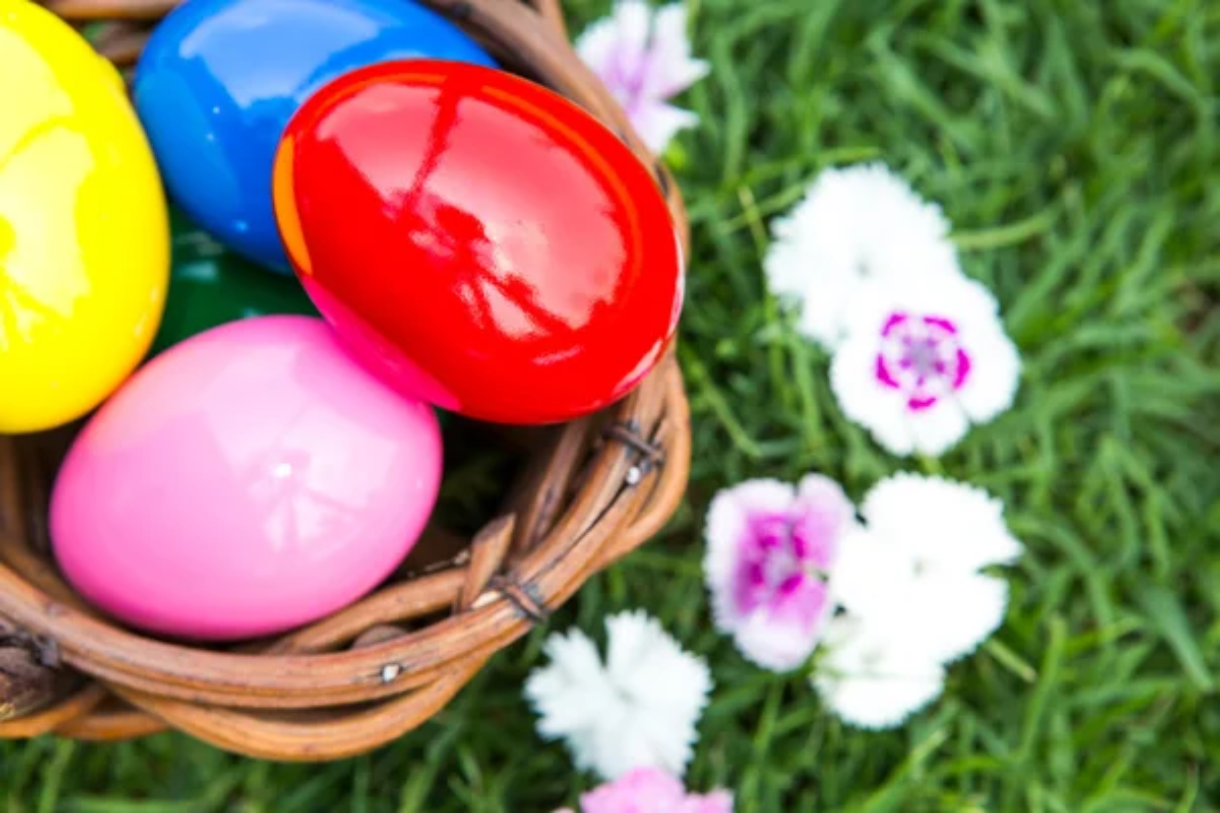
Prompt: Along the viewing direction, how far away is the green easter egg at pixel <218, 287>, in centimeters? Format: JSON
Response: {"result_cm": 31.8}

Prompt: How far off is the pink flower at pixel <775, 564> from whoever took this picture, in centimeters? Format: JSON
Response: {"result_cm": 33.4}

Prompt: Tell me the distance from the viewpoint to the easter egg at pixel <478, 240>. (Unit: centimeters) Format: JSON
Response: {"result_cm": 27.9}

Prompt: Does the camera see the spot at <507, 200> from a shorter distance than the white flower at pixel <855, 244>? Format: JSON
Response: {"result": true}

Prompt: Depth of the spot at <1082, 610> minus depth of the pink easter egg at pixel <242, 486>, in centimeters? Format: JSON
Response: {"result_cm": 7.8}

